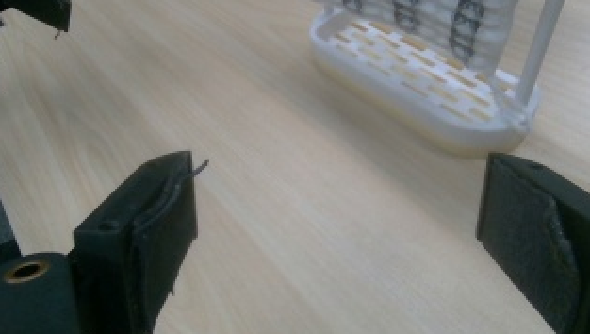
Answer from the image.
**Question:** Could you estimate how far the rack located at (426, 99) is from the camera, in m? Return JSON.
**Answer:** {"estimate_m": 0.23}

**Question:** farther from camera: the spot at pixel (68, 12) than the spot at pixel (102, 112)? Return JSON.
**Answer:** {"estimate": false}

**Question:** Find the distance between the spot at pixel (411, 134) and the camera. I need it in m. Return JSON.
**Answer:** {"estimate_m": 0.25}

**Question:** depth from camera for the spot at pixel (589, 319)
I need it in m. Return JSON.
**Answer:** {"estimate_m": 0.07}

